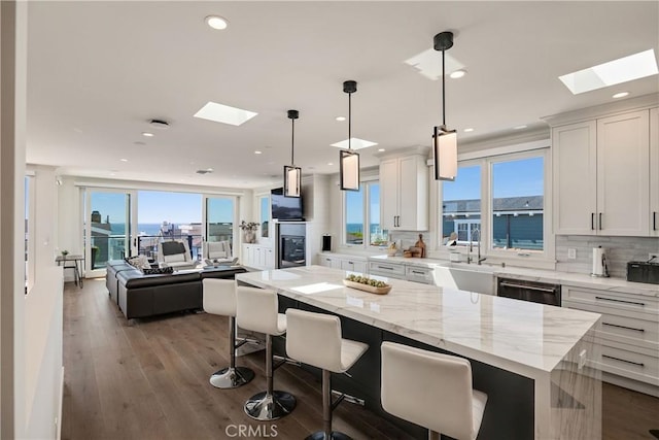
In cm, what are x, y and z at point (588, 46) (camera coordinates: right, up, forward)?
(172, 115, 213)

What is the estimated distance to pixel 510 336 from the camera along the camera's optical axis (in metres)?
1.59

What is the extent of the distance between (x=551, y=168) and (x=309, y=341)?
3477mm

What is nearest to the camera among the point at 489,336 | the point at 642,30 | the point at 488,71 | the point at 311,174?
the point at 489,336

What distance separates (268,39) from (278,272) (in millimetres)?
2309

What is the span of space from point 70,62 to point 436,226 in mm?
4790

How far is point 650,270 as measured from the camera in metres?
2.99

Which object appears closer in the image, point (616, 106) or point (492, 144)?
point (616, 106)

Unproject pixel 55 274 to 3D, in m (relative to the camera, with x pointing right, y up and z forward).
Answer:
(-2.68, -0.53, 3.14)

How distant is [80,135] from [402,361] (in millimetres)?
4866

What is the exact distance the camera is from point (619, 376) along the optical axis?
3012 mm

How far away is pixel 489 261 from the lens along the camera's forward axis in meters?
4.54

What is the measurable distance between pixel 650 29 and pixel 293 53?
7.17 ft

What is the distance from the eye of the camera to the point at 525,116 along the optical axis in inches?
140

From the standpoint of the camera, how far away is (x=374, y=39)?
2.05 meters

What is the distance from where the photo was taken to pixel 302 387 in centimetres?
292

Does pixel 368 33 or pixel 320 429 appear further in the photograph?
pixel 320 429

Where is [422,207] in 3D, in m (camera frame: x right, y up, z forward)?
(1.52, 0.20, 5.23)

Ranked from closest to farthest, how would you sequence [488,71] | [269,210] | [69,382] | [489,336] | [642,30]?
[489,336] < [642,30] < [488,71] < [69,382] < [269,210]

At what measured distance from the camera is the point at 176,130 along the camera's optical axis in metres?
4.04

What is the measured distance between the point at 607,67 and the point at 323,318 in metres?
3.22

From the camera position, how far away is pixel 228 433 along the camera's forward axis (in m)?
2.31

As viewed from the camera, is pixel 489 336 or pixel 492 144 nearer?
pixel 489 336
